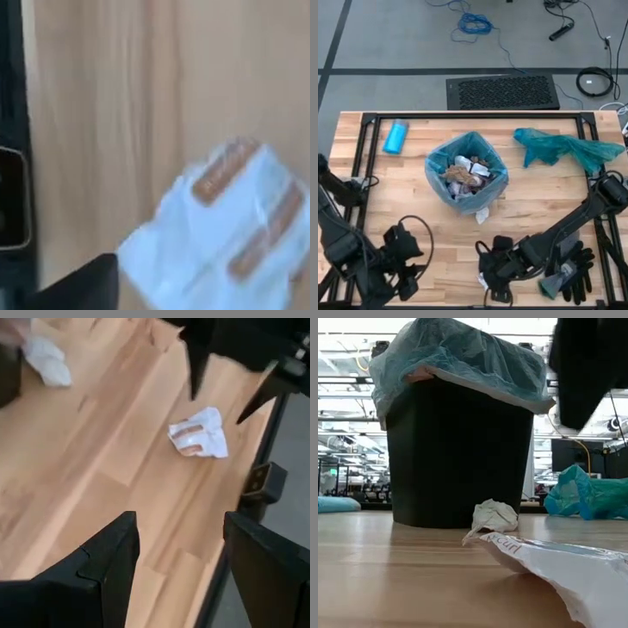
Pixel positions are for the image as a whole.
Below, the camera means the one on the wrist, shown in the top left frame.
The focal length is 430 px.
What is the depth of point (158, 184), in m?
0.189
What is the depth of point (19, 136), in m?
0.197
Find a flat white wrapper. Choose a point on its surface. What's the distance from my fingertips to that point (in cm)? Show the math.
Where the fingertips would meet: pixel (226, 268), depth: about 10.9 cm
Flat white wrapper: pixel (230, 252), depth: about 15.9 cm
Ahead = object depth - fingertip depth = 15.9 - 10.9 = 5.0 cm
Right of the fingertips: about 0.7 cm
Down from the fingertips: about 0.3 cm
Total distance = sqrt(ahead^2 + right^2 + down^2) = sqrt(5.0^2 + 0.7^2 + 0.3^2) = 5.1 cm
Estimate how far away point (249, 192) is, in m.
0.155
